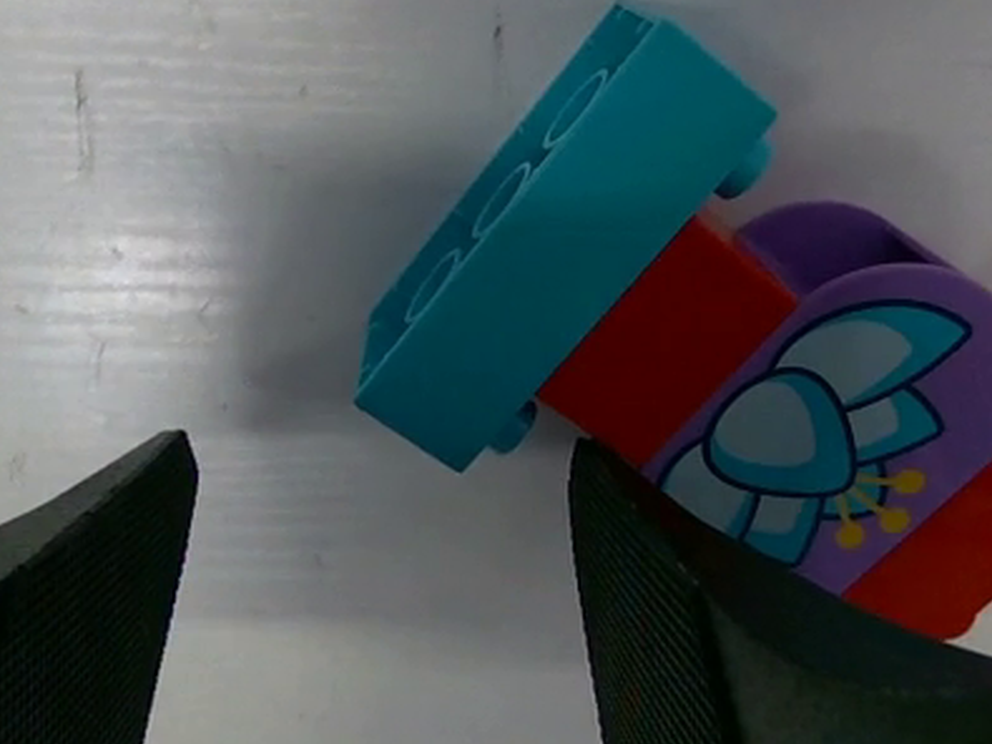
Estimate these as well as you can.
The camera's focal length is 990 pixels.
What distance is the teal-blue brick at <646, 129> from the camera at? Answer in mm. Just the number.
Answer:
119
